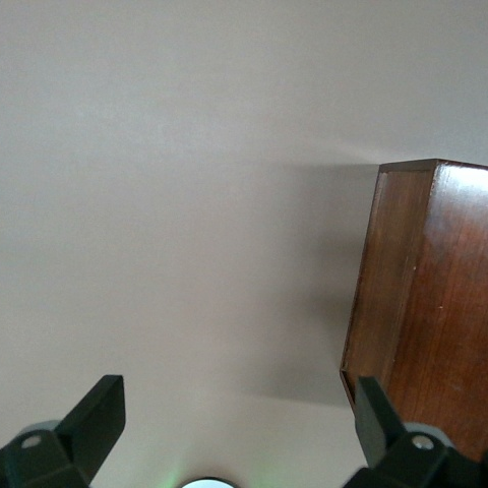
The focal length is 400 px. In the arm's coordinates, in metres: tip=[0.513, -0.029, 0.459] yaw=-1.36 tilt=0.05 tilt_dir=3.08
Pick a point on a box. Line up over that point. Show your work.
Box: pixel (485, 306)
Where the gripper would land: (262, 246)
Gap right in the picture ≈ 0.242 m
Gap up in the picture ≈ -0.041 m
Picture right, in the arm's axes = (cos(yaw), sin(yaw)) = (cos(-1.36), sin(-1.36)) = (0.209, -0.978)
Picture up, in the arm's axes = (-sin(yaw), cos(yaw)) = (0.978, 0.209)
Move = gap right × picture right + gap up × picture up = 0.242 × (0.209, -0.978) + (-0.041) × (0.978, 0.209) = (0.010, -0.245) m
Goal = tip + move = (0.513, -0.029) + (0.010, -0.245) = (0.523, -0.274) m
Length of the move = √(0.010² + (-0.245)²) = 0.245 m
Lined up before the move (within 0.02 m)? 0.245 ≥ 0.02, so no
